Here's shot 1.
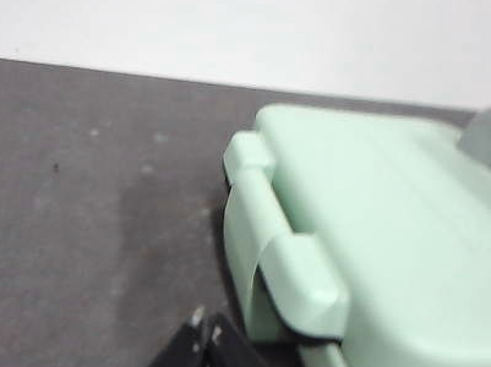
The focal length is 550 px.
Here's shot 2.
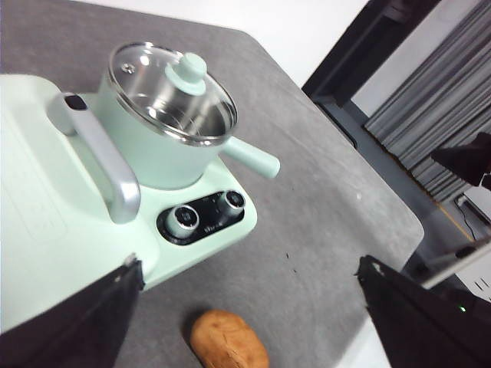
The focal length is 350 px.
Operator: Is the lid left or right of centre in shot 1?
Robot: right
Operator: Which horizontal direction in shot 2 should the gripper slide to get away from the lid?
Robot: right
